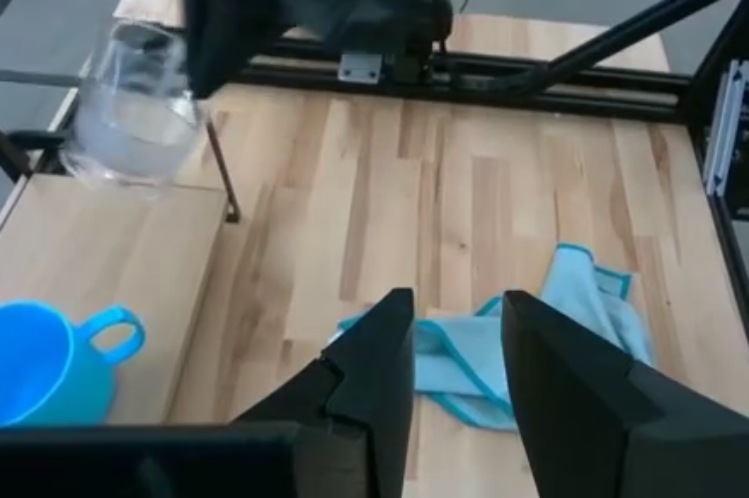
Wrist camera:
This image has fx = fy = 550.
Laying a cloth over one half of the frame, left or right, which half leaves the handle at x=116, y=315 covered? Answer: Left
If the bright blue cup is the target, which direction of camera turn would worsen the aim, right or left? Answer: Right
